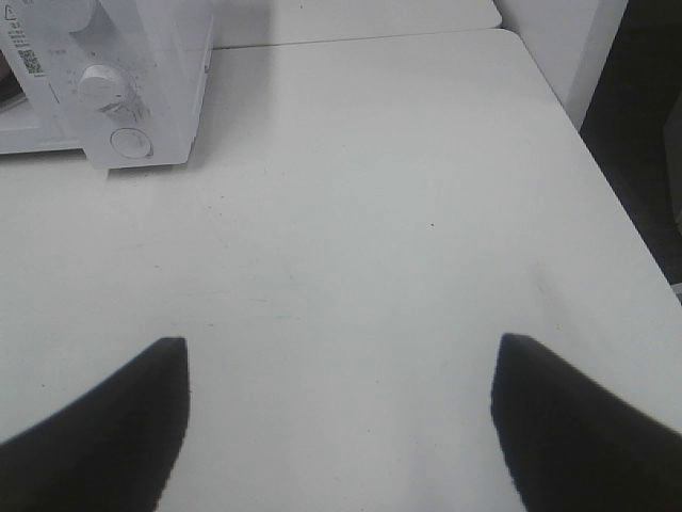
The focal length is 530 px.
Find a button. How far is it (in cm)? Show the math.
Location: (131, 143)
Opposite edges: (111, 143), (150, 143)
Size in the image = 150 - 111 = 39 px
Physical size ≈ 3.6 cm
Distance = focal length · physical size / size in the image = 530 · 3.6 / 39 = 48.9 cm
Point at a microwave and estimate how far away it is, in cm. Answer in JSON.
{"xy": [102, 77], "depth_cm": 43.4}
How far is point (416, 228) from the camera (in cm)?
48.1
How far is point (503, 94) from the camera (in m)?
0.61
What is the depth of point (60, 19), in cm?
39.6
